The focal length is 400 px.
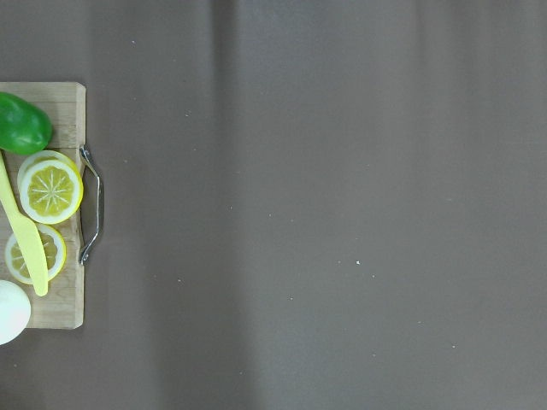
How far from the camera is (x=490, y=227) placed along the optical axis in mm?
384

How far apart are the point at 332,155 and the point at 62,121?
262mm

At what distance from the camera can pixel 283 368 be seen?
0.39 meters

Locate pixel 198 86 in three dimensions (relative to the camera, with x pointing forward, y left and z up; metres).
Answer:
(0.393, 0.075, 0.116)

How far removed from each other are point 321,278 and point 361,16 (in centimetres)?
26.0

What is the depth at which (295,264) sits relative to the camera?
0.39 meters

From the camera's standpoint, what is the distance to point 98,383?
392mm

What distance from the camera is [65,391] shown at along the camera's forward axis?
1.288 feet

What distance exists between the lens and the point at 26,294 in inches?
14.81

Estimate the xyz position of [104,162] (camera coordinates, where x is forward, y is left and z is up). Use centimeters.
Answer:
(39.4, 16.9, 4.1)

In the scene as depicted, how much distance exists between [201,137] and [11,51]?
0.21 m

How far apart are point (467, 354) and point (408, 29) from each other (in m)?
0.32

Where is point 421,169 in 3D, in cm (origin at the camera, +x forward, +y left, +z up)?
(38.6, -14.4, 3.3)

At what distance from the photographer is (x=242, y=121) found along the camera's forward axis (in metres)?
0.39

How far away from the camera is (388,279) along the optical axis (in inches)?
15.21

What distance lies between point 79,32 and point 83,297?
26.5 centimetres

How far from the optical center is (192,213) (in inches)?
15.42

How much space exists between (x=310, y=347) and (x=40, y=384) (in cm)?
27.2
